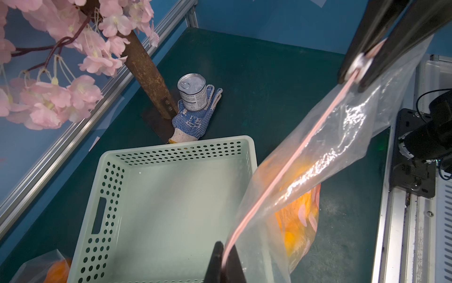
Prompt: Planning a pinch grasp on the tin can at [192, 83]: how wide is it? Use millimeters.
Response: About 68 millimeters

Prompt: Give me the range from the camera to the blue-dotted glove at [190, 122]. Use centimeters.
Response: About 43.4 centimeters

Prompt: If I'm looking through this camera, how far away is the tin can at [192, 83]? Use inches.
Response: About 16.2 inches

